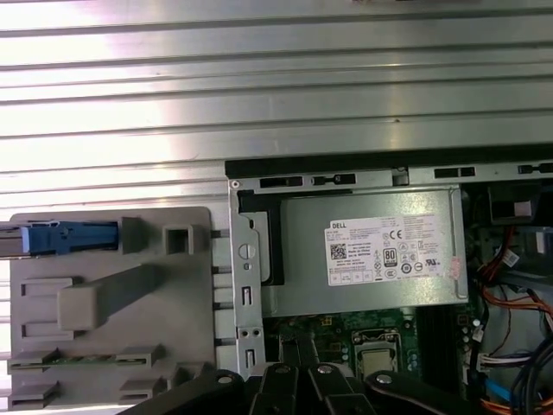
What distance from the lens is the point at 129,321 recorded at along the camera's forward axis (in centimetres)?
36.7

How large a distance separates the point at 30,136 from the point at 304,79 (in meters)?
0.315

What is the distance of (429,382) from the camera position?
35.9cm

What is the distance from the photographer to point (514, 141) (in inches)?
15.41

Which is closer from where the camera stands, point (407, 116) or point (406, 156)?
point (406, 156)

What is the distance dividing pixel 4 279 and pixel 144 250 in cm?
16.0

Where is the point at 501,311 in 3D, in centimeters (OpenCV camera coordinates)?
(23.5, 10.4, 35.3)

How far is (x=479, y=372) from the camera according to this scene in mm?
340

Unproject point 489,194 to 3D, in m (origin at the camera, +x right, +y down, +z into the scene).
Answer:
(0.143, -0.012, 0.228)

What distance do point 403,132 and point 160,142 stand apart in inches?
10.88

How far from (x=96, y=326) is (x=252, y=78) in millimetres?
293

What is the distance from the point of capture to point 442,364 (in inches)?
14.12

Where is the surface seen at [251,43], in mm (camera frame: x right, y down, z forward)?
(-30, -192, 387)

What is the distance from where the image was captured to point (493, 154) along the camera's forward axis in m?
0.217

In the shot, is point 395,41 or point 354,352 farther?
point 395,41

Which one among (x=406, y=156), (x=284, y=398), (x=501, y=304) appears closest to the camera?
(x=284, y=398)

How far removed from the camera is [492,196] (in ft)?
0.748

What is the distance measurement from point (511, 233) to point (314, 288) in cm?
22.5

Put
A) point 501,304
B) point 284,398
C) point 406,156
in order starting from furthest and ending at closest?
1. point 501,304
2. point 406,156
3. point 284,398

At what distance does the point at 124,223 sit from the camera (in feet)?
1.115

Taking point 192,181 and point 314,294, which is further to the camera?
point 192,181

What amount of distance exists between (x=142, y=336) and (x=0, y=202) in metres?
0.218

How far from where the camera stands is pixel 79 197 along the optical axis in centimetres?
37.8
